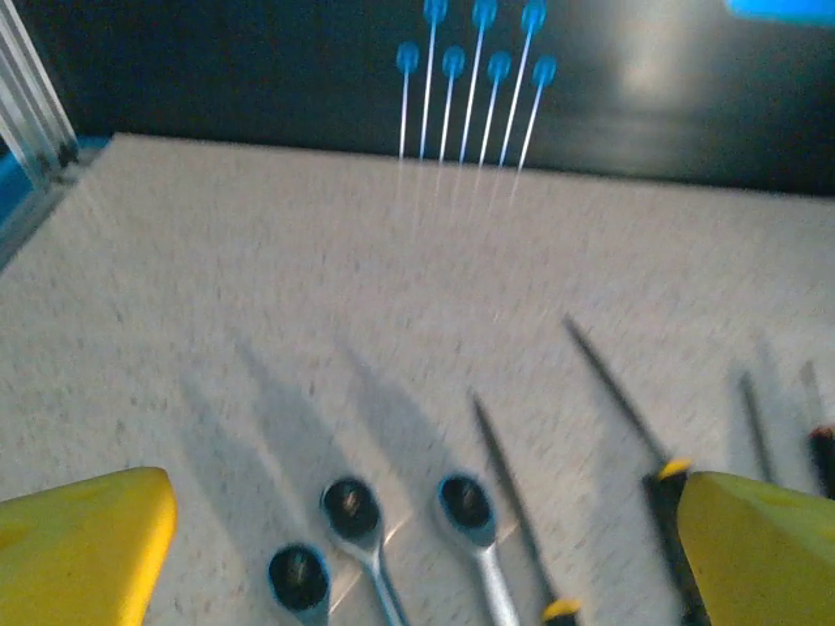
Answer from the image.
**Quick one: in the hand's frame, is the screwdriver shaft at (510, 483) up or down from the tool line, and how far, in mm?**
down: 129mm

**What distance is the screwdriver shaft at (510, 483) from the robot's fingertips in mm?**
189mm

